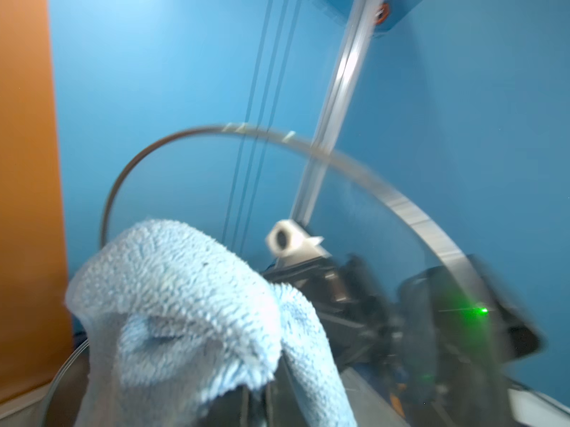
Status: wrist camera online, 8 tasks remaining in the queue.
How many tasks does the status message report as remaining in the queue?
The status message reports 8 tasks remaining.
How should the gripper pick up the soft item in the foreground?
It should pinch a raised fold of the fabric gently and lift it slowly.
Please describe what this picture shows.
A light blue cloth is in the foreground before a curved transparent panel, with dark equipment and blue walls behind it and an orange panel on the left.
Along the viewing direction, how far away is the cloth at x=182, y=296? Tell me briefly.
It's 6.5 centimetres away.
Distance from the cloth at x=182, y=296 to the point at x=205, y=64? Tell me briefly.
44.1 centimetres
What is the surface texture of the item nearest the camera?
Fluffy, looped pile
